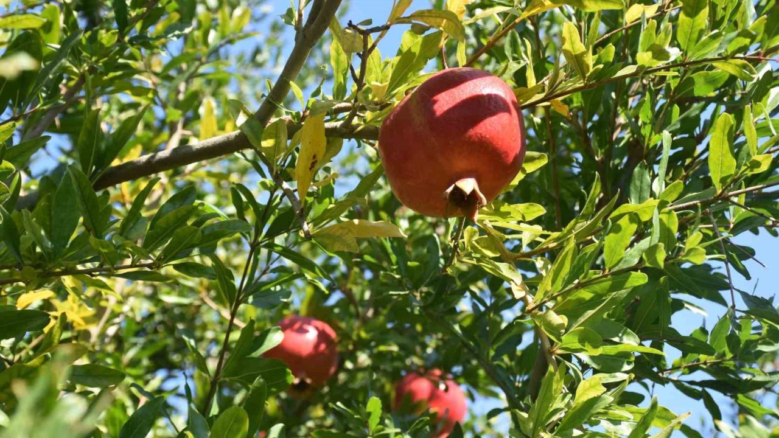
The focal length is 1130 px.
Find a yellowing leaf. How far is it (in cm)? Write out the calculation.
Pixel: (353, 232)
Opposite edges: (316, 239), (400, 229)
Apparent size = √((400 - 316)² + (239 - 229)²) = 85 px
Real size ≈ 5.1 cm
Depth = focal length × real size / apparent size = 1130 × 5.1 / 85 = 67.8 cm
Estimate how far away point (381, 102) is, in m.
0.678
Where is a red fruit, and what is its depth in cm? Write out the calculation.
Pixel: (453, 143)
Opposite edges: (403, 204), (503, 82)
Apparent size = √((503 - 403)² + (204 - 82)²) = 158 px
Real size ≈ 8.7 cm
Depth = focal length × real size / apparent size = 1130 × 8.7 / 158 = 62.2 cm
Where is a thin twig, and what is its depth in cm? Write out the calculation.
Pixel: (725, 258)
Opposite edges: (709, 210), (734, 308)
Apparent size = √((734 - 709)² + (308 - 210)²) = 101 px
Real size ≈ 6.3 cm
Depth = focal length × real size / apparent size = 1130 × 6.3 / 101 = 70.5 cm
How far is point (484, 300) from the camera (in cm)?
92.0
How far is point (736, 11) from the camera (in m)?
0.766
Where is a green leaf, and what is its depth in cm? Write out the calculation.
Pixel: (63, 216)
Opposite edges: (58, 257), (69, 176)
Apparent size = √((69 - 58)² + (257 - 176)²) = 82 px
Real size ≈ 4.7 cm
Depth = focal length × real size / apparent size = 1130 × 4.7 / 82 = 64.8 cm
